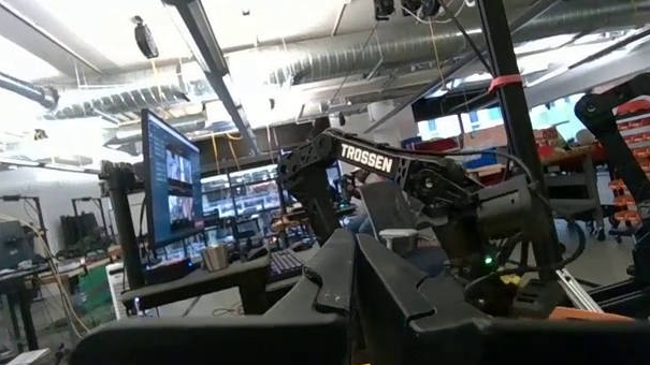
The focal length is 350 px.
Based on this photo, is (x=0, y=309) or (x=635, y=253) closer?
(x=635, y=253)

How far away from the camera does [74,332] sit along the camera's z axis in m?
3.572

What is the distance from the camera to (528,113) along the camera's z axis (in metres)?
0.606

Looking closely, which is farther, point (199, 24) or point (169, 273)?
point (199, 24)

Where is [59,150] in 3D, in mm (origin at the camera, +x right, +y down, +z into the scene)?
(-3563, -426, 4667)

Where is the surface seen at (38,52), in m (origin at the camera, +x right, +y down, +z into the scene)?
(-2.826, -1.286, 3.441)

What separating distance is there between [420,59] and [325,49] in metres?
1.210

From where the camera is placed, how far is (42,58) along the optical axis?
355.2 cm

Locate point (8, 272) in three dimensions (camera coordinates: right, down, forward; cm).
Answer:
(-292.1, 82.7, 319.2)

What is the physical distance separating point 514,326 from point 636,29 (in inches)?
249.33

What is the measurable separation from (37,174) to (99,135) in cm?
90.2

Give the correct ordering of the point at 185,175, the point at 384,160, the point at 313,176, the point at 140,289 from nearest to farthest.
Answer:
the point at 384,160 < the point at 313,176 < the point at 140,289 < the point at 185,175

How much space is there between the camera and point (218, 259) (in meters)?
1.115

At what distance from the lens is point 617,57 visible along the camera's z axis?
4.820 meters

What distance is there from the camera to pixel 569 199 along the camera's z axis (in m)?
3.562

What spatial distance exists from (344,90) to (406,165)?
5.061 metres

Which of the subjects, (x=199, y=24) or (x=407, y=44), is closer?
(x=199, y=24)

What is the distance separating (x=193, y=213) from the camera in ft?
4.836

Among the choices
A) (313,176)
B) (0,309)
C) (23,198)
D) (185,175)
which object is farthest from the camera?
(23,198)

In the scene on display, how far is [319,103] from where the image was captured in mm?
5463

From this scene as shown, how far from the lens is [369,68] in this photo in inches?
171.18

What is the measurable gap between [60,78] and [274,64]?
239.4cm

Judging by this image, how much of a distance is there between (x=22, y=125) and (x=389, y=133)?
487.8cm
